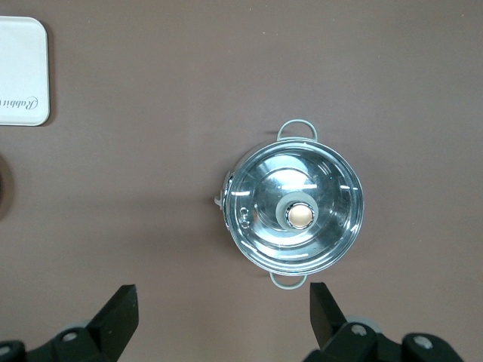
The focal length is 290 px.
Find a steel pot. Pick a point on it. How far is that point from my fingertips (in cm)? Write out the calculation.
Where the fingertips would meet: pixel (224, 288), depth ~ 16.4 cm
Steel pot: pixel (290, 201), depth ~ 47.0 cm
Forward = object depth - fingertip depth = 47.0 - 16.4 = 30.6 cm
Right of the fingertips ~ 8.7 cm
Down from the fingertips ~ -2.8 cm
Total distance = sqrt(forward**2 + right**2 + down**2) = sqrt(30.6**2 + 8.7**2 + (-2.8)**2) = 31.9 cm
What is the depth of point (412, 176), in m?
0.638
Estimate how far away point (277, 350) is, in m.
0.678
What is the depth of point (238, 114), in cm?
62.6
